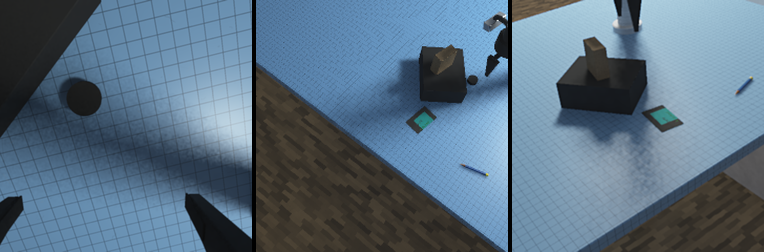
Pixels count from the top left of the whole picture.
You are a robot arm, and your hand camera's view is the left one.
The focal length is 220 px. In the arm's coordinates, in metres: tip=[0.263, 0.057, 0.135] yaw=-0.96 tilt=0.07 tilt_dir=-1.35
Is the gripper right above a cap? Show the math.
Cap: at (84, 98)
Where the gripper would land: (104, 138)
Gap right in the picture: about -0.019 m
Gap up in the picture: about 0.045 m
Picture right, in the arm's axes = (cos(yaw), sin(yaw)) = (cos(-0.96), sin(-0.96)) = (0.574, -0.819)
Picture up, in the arm's axes = (-sin(yaw), cos(yaw)) = (0.819, 0.574)
Move = gap right * picture right + gap up * picture up = -0.019 * (0.574, -0.819) + 0.045 * (0.819, 0.574) = (0.026, 0.041) m
Goal = tip + move = (0.263, 0.057) + (0.026, 0.041) = (0.289, 0.098) m
Length of the move = sqrt(0.026^2 + 0.041^2) = 0.049 m
Lined up (within 0.02 m)? 0.049 >= 0.02, so no
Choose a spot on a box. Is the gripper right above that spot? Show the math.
Box: at (5, 63)
Where the gripper would land: (104, 138)
Gap right in the picture: about -0.065 m
Gap up in the picture: about 0.076 m
Picture right, in the arm's axes = (cos(yaw), sin(yaw)) = (cos(-0.96), sin(-0.96)) = (0.574, -0.819)
Picture up, in the arm's axes = (-sin(yaw), cos(yaw)) = (0.819, 0.574)
Move = gap right * picture right + gap up * picture up = -0.065 * (0.574, -0.819) + 0.076 * (0.819, 0.574) = (0.025, 0.097) m
Goal = tip + move = (0.263, 0.057) + (0.025, 0.097) = (0.288, 0.154) m
Length of the move = sqrt(0.025^2 + 0.097^2) = 0.100 m
Lined up (within 0.02 m)? 0.100 >= 0.02, so no
